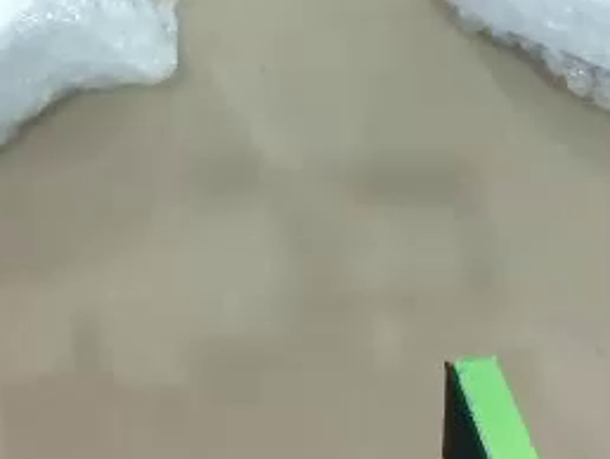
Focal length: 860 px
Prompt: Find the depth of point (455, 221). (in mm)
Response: 247

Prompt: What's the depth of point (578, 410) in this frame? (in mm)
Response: 244

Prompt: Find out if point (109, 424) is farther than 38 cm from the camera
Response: no

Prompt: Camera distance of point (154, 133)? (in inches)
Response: 9.8

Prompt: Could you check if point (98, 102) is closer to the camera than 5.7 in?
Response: no

